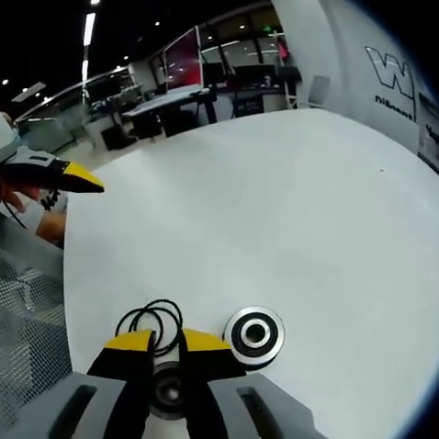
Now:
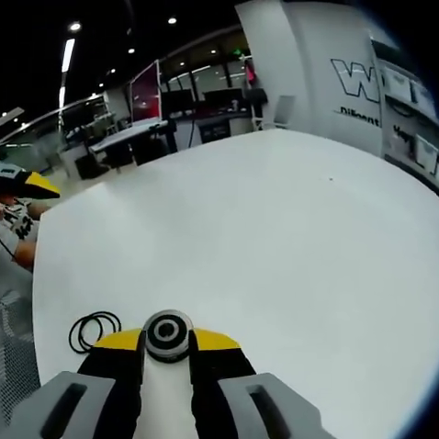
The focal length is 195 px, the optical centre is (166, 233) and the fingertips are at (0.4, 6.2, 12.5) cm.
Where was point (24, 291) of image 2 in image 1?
[51, 271]
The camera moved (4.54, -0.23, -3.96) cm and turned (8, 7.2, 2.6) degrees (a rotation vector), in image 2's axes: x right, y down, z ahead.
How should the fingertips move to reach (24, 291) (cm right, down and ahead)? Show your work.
Same point in image 1: (51, 271)
Lens distortion: too large to triangulate
Estimated depth ≈ 23.9 cm
Right of the camera ≈ -22.7 cm
Down from the camera ≈ 9.3 cm
Offset = (right, down, depth) - fingertips = (-22.7, 9.3, 23.9) - (0.4, 6.2, 12.5) = (-23.1, 3.1, 11.4) cm
Between the fingers? no
